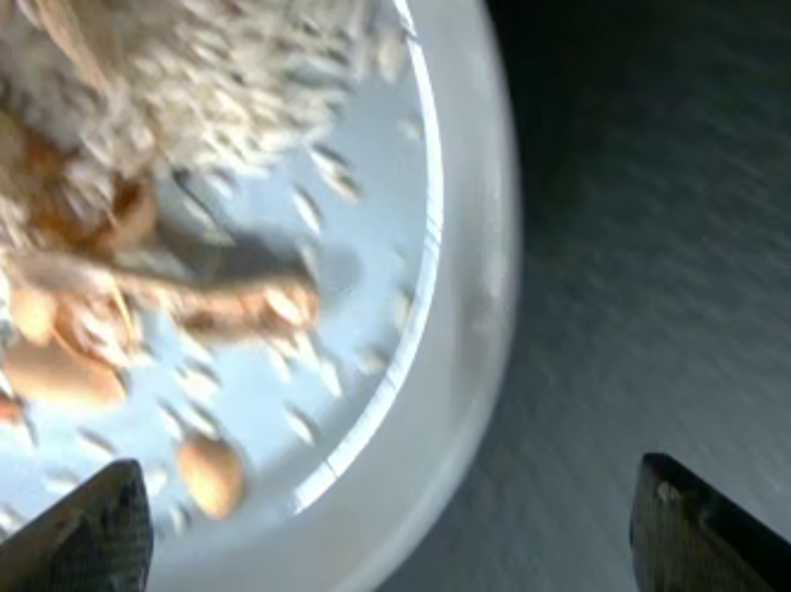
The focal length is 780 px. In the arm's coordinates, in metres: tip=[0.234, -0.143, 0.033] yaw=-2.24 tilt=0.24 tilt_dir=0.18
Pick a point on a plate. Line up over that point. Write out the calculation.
Plate: pixel (355, 413)
Going straight down, the gripper lands at: (434, 360)
Error right in the picture: about -0.014 m
Error up in the picture: about -0.013 m
Picture right, in the arm's axes = (cos(yaw), sin(yaw)) = (cos(-2.24), sin(-2.24)) = (-0.620, -0.784)
Picture up, in the arm's axes = (-sin(yaw), cos(yaw)) = (0.784, -0.620)
Move = error right * picture right + error up * picture up = -0.014 * (-0.620, -0.784) + (-0.013) * (0.784, -0.620) = (-0.002, 0.019) m
Goal = tip + move = (0.234, -0.143) + (-0.002, 0.019) = (0.232, -0.124) m
Distance to move = sqrt((-0.002)^2 + 0.019^2) = 0.019 m
Lined up before moving (within 0.02 m)? 0.019 < 0.02, so yes
